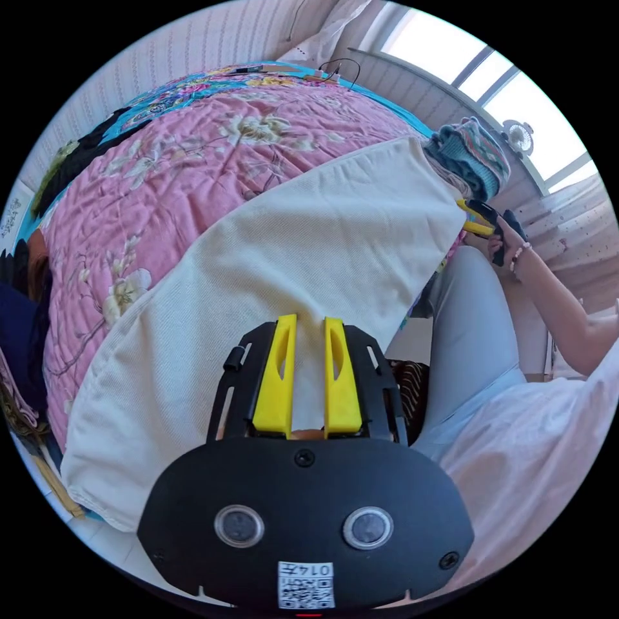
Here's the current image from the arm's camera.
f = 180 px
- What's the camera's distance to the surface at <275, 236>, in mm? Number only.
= 188
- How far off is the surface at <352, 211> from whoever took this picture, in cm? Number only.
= 21.6
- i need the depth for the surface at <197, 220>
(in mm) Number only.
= 208
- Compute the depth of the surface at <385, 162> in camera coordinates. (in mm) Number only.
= 269
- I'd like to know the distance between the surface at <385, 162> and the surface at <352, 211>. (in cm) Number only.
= 20.0
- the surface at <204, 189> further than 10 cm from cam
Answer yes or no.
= Yes
